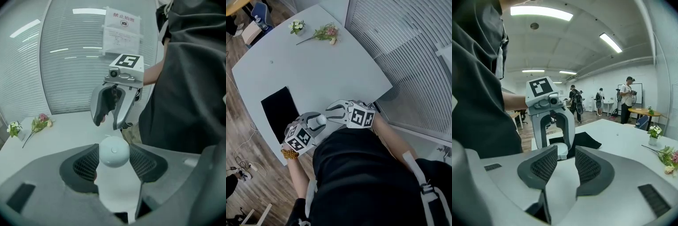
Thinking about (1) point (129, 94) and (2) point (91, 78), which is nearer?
(1) point (129, 94)

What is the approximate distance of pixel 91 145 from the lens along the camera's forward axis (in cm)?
8.8

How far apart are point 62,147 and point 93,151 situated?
35.0 centimetres

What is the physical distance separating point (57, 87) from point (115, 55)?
1.826 feet

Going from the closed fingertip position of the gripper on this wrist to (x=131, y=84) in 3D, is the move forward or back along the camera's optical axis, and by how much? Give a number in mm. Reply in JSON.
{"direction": "forward", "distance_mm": 36}

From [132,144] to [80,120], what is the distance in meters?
0.49

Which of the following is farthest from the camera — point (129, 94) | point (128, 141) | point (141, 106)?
point (141, 106)

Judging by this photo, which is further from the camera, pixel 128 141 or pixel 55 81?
pixel 55 81

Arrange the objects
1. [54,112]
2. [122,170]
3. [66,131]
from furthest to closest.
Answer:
[54,112] → [66,131] → [122,170]

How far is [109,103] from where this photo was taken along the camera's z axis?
0.17 meters

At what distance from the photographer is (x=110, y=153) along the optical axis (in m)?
0.09

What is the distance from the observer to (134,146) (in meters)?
0.09

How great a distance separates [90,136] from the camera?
37.0 cm

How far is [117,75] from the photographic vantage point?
0.15 m

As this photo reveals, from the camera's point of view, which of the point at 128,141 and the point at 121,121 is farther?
the point at 128,141

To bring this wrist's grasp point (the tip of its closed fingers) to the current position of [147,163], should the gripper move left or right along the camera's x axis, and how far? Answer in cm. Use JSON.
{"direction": "right", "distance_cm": 2.4}

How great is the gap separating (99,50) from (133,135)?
606mm

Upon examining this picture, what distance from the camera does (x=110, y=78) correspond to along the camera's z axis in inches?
6.14

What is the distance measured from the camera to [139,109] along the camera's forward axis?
0.81m

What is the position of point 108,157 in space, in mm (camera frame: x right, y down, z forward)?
(-8, 67, 90)

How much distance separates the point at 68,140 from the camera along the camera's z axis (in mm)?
331

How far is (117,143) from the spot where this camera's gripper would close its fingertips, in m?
0.008

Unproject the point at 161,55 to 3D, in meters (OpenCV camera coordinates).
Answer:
(0.518, -0.618, 0.484)

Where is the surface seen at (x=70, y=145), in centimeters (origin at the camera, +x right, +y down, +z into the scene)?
(-22.8, 17.7, 30.4)

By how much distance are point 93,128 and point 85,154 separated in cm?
38.3

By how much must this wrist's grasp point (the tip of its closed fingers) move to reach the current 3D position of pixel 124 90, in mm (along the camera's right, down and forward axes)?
(17, -101, 30)

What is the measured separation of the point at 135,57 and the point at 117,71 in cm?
6.8
